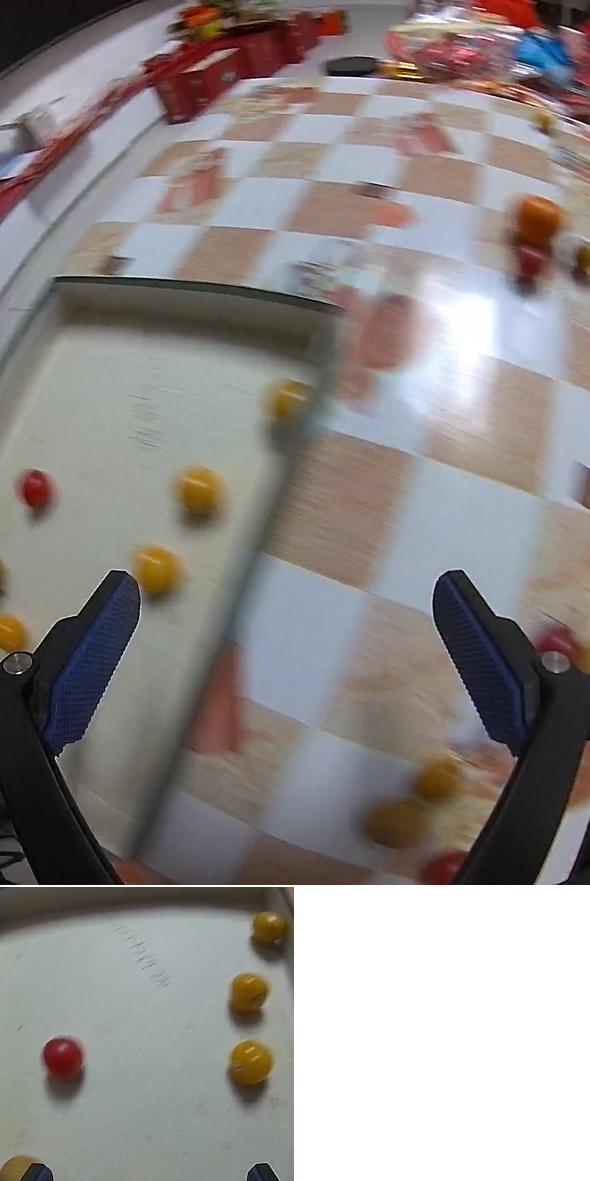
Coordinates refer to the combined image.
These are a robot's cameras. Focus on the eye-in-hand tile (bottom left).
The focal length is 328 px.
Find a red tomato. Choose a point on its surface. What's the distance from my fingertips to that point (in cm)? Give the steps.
Where the fingertips would meet: at (149, 1167), depth ≈ 13.1 cm
Red tomato: at (62, 1056), depth ≈ 15.3 cm
Forward = object depth − fingertip depth = 15.3 − 13.1 = 2.2 cm
Right of the fingertips ≈ -4.2 cm
Down from the fingertips ≈ -4.7 cm
Distance = √(forward² + right² + down²) = √(2.2² + (-4.2)² + (-4.7)²) = 6.7 cm
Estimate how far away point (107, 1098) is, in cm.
16.4
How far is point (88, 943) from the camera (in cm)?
19.8
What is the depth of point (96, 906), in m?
0.210
